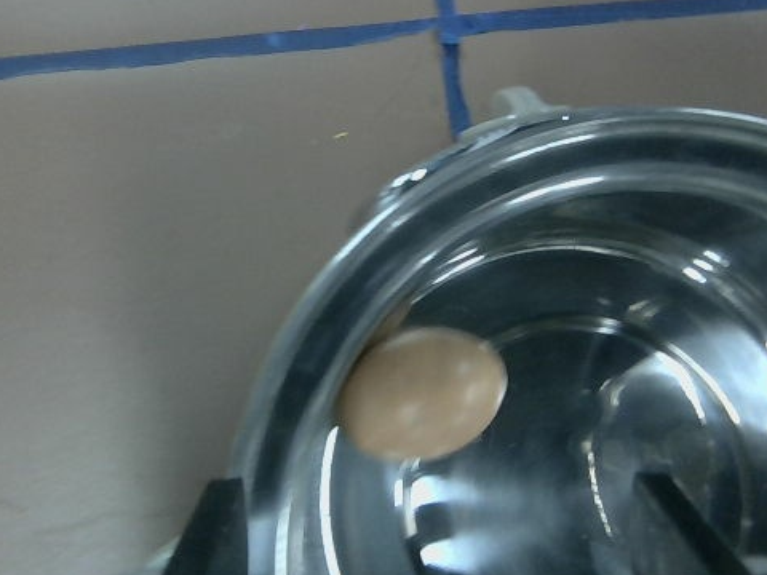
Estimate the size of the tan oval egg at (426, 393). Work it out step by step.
Actual span ≈ 5.2 cm
Opposite edges: (339, 393), (504, 393)
Span in the image = 504 - 339 = 165 px
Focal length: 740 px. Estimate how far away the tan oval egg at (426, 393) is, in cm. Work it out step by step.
Depth = focal length * actual span / span in the image = 740 * 5.2 / 165 = 23.3 cm
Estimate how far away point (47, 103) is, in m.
0.34
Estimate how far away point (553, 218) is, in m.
0.25
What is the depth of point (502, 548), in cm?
28.4
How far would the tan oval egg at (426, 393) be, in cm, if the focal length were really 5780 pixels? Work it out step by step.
Depth = focal length * actual span / span in the image = 5780 * 5.2 / 165 = 182.2 cm
